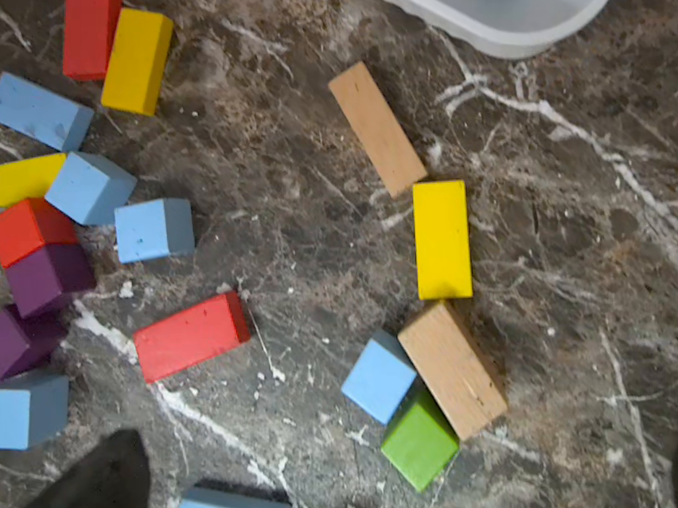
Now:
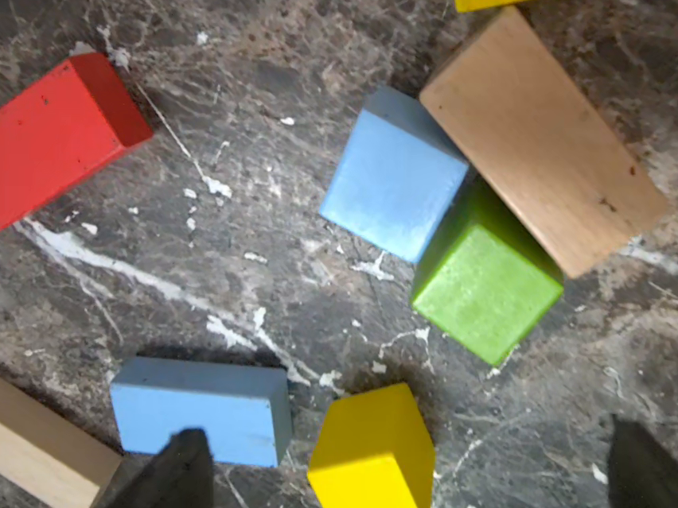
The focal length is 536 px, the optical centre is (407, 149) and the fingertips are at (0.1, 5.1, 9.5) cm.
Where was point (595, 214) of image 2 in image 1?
[474, 405]
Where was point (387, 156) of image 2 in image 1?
[378, 362]
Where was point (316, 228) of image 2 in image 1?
[329, 406]
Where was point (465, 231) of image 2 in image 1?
[411, 409]
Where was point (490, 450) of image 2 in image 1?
out of view
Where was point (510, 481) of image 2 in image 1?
out of view
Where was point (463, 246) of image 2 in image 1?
[410, 417]
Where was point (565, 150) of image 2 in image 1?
[462, 370]
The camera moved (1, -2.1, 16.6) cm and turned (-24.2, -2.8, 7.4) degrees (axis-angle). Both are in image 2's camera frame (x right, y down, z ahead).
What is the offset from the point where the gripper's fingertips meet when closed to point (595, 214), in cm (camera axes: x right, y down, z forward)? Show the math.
In image 1: (474, 405)
Lens distortion: small
With the camera's turn undone = (474, 405) rotated by (24.2, 2.8, -7.4) degrees = (509, 152)
Shift in x = 509 - 595 = -86 px
Pixels from centre = 509 - 407 = 102 px
Depth = (focal length * move right - pixels from centre * move ahead) / shift = (536 * 1 - 102 * 16.6) / (-86) = (536 - 1693.2) / (-86) = -1157.2 / (-86) = 13.5 cm
Right of the camera = (x - centre x) * depth / focal length = (595 - 407) * 13.5 / 536 = 4.7 cm
Down from the camera = (y - centre y) * depth / focal length = (214 - 149) * 13.5 / 536 = 1.6 cm
Offset = (right, down, depth) - fingertips = (4.7, 1.6, 13.5) - (0.1, 5.1, 9.5) = (4.6, -3.5, 4.0) cm
Between the fingers? no
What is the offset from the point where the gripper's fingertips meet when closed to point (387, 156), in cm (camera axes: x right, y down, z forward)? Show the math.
In image 1: (378, 362)
Lens distortion: small, but non-square pixels can throw off triangulation
Depth by eye ≈ 13.2 cm
Right of the camera = (x - centre x) * depth / focal length = (387 - 407) * 13.2 / 536 = -0.5 cm
Down from the camera = (y - centre y) * depth / focal length = (156 - 149) * 13.2 / 536 = 0.2 cm
Offset = (right, down, depth) - fingertips = (-0.5, 0.2, 13.2) - (0.1, 5.1, 9.5) = (-0.6, -4.9, 3.7) cm
Between the fingers? no
